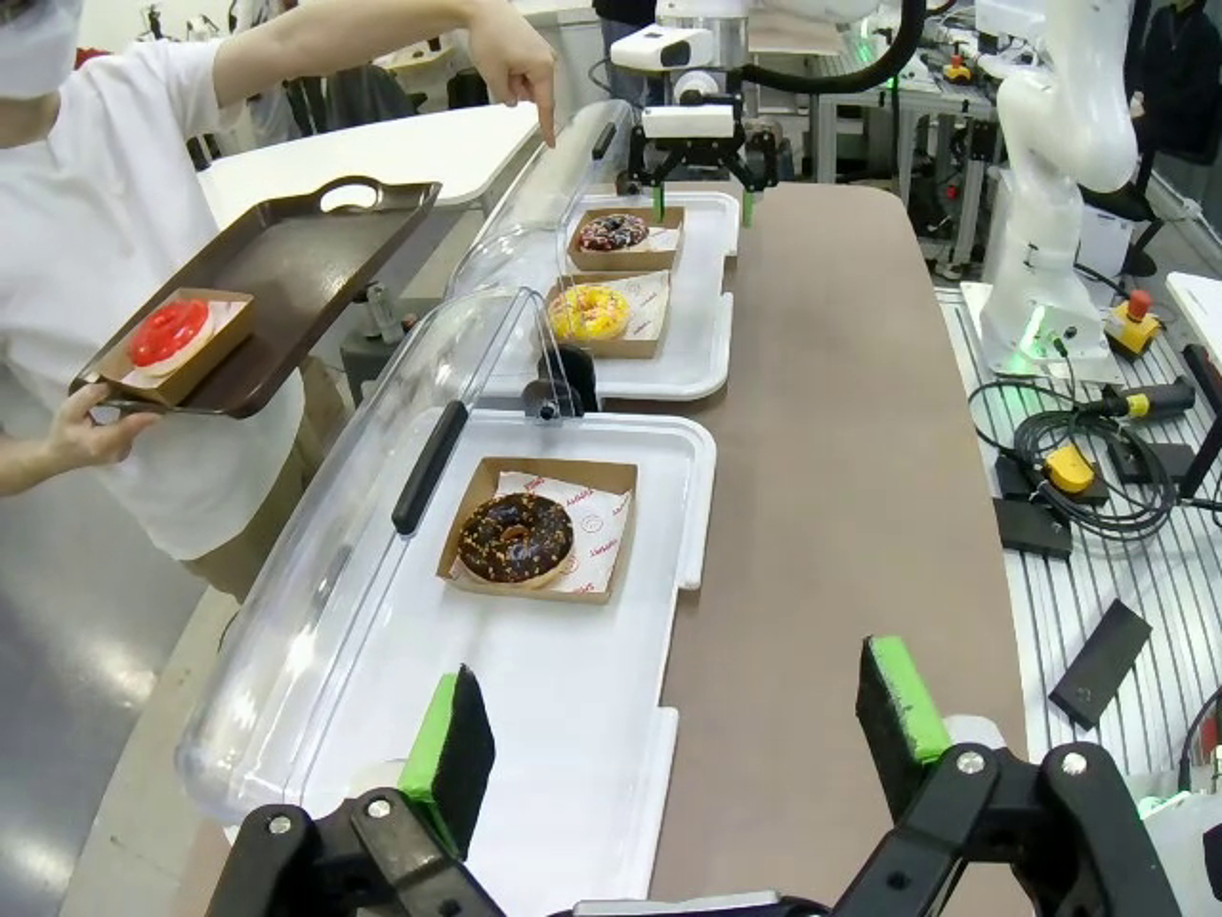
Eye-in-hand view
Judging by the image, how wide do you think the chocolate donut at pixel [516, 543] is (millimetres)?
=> 92
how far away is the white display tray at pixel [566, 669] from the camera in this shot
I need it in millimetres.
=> 484
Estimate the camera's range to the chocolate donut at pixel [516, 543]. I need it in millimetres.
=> 545
